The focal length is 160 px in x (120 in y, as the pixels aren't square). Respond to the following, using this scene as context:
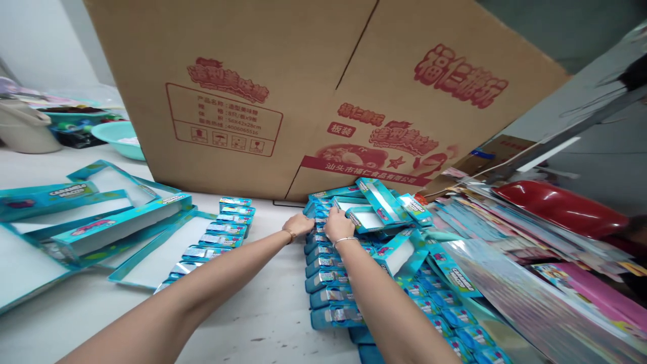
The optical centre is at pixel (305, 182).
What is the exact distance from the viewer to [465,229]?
640 mm

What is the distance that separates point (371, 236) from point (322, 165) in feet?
1.07

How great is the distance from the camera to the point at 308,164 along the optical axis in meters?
0.50

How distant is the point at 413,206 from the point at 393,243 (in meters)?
0.14

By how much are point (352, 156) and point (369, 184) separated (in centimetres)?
18.7

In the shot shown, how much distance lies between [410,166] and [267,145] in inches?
19.46

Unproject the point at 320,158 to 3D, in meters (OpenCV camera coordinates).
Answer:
(0.046, -0.096, 0.484)

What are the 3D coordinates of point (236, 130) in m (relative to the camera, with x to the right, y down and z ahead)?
(-0.174, -0.170, 0.394)

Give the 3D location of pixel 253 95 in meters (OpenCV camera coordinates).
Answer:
(-0.114, -0.245, 0.340)

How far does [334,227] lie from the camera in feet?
1.30

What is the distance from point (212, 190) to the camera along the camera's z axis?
0.54m

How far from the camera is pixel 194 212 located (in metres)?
0.46

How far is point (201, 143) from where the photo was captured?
413 mm

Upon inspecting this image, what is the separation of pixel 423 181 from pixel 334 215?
1.518ft

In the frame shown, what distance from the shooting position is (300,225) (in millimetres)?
394

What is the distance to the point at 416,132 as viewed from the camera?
1.497 feet

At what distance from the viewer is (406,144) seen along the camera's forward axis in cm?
48.6

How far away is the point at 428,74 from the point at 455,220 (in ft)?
2.43
